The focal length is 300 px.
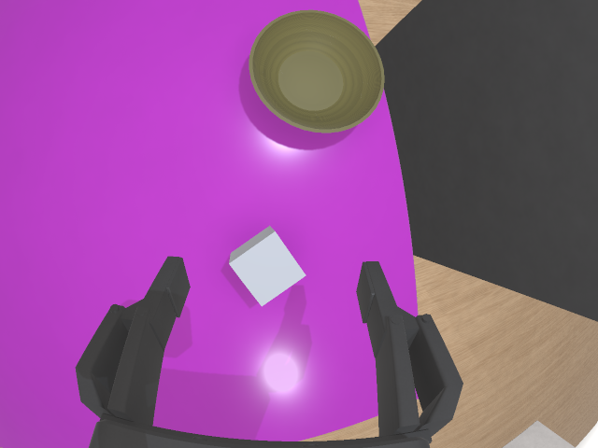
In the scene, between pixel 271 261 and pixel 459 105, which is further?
pixel 459 105

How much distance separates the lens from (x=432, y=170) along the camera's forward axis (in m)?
0.77

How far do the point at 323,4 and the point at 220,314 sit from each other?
330mm

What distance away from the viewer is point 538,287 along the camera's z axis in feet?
1.51

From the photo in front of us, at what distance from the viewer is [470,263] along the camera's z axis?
67.9 centimetres

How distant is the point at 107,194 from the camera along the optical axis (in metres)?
0.23

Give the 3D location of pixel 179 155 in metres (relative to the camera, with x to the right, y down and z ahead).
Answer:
(-0.105, -0.060, 0.244)

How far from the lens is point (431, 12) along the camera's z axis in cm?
55.6

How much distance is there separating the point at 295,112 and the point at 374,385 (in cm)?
30.5

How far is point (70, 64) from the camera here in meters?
0.21

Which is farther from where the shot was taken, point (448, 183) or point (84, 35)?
point (448, 183)

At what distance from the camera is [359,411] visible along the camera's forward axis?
30.7 cm

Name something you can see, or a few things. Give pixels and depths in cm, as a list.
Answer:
- bowl (317, 71): 25.6 cm
- cube (265, 266): 22.5 cm

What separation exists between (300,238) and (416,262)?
1018mm

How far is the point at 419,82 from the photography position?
710 millimetres

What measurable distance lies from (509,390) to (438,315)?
42.32 inches

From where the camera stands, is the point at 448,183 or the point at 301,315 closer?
the point at 301,315

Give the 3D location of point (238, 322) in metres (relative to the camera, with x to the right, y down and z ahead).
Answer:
(-0.057, 0.093, 0.269)
